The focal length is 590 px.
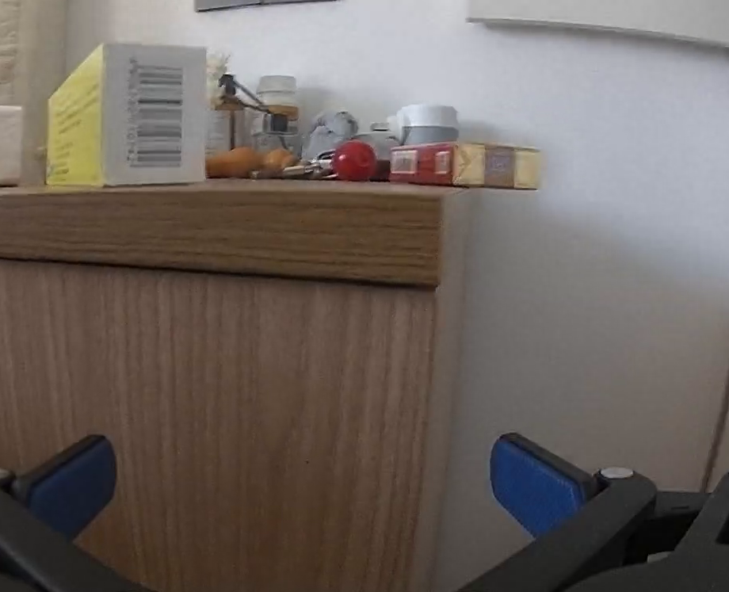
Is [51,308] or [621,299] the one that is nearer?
[51,308]

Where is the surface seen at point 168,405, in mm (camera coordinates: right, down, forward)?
(-69, 39, 198)

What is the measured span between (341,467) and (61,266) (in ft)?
0.408

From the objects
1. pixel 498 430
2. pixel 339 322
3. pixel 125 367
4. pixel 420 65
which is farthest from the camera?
pixel 498 430

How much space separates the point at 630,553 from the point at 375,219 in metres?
0.109

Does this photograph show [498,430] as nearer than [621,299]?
No

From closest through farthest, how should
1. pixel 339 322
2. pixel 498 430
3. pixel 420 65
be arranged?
pixel 339 322
pixel 420 65
pixel 498 430

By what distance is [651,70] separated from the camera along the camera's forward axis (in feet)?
1.794

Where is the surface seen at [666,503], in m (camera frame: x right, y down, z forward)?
(0.051, 0.034, 0.085)

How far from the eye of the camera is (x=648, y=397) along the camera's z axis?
618mm

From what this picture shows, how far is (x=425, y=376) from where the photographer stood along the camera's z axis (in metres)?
0.174

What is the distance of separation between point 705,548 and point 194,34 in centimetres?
71.0

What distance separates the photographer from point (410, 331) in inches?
6.76

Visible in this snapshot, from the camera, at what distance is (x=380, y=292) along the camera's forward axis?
0.560 ft

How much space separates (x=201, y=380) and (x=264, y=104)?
1.482 ft

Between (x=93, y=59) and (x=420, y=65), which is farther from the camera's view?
(x=420, y=65)

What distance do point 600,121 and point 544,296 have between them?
19.7 cm

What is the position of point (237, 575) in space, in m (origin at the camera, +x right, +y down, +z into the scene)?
(-0.047, 0.109, 0.207)

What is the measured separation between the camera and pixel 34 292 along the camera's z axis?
20.3 cm

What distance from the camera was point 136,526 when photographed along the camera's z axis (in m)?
0.214

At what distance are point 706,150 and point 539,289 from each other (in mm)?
249

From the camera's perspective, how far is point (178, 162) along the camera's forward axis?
0.653 ft

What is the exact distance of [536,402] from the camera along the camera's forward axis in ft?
2.121
